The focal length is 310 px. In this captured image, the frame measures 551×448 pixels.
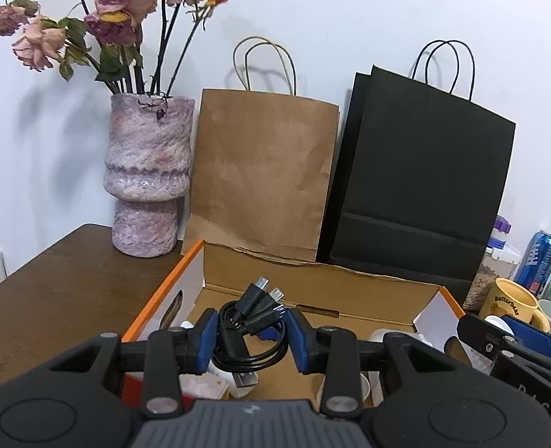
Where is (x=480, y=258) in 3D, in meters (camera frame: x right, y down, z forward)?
(0.331, 0.050, 0.411)

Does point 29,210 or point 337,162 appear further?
point 29,210

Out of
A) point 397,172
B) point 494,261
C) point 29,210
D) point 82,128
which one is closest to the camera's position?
point 397,172

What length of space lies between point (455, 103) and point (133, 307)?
1.653 ft

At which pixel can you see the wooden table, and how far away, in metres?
[49,295], 0.299 metres

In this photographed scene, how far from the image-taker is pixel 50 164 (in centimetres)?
50.7

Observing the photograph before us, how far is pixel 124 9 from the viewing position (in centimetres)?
24.4

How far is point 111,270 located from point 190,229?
0.468ft

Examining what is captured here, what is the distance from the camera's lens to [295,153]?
1.410 ft

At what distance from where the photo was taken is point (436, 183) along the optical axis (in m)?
0.387

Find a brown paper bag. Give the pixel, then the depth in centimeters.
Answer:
(263, 175), 43.8 centimeters

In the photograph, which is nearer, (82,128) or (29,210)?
(82,128)

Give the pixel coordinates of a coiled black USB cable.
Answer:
(251, 328)

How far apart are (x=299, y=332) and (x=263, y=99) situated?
377mm

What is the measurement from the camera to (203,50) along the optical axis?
0.440 meters

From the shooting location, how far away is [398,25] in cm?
41.2

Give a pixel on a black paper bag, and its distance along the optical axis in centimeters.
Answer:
[420,188], 39.0 centimeters

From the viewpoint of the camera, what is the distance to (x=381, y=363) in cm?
9.4

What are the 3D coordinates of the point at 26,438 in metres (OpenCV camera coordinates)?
(-0.047, 0.041, 0.032)

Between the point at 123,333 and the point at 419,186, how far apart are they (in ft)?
1.350

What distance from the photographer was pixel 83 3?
11.42 inches
